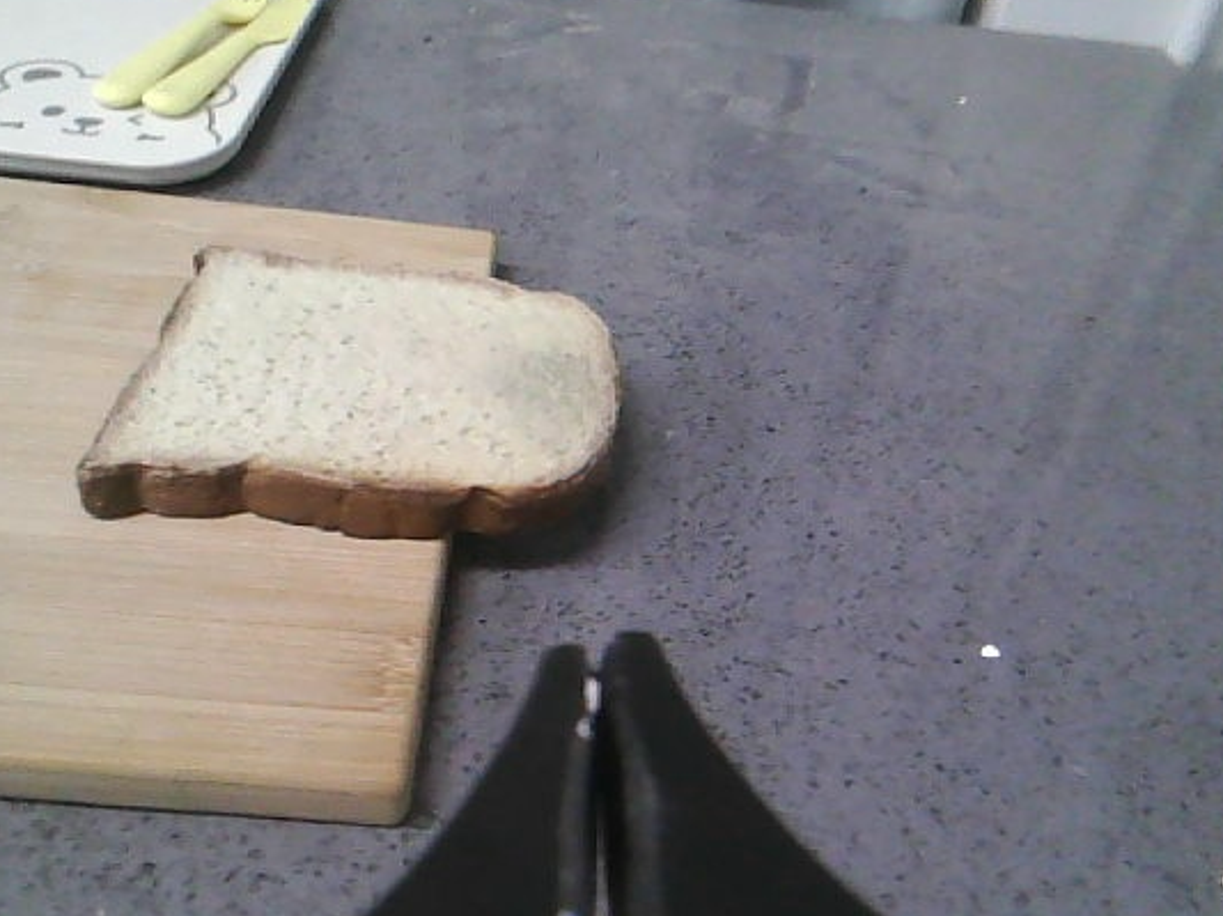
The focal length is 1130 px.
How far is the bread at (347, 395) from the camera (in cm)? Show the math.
Real span ≈ 13.6 cm
Edge pixels: (131, 380), (616, 415)
Apparent span = √((616 - 131)² + (415 - 380)²) = 486 px
Depth = focal length × real span / apparent span = 1130 × 13.6 / 486 = 31.6 cm
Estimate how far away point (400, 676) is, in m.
0.270
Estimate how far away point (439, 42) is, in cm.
61.3
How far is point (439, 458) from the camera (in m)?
0.306
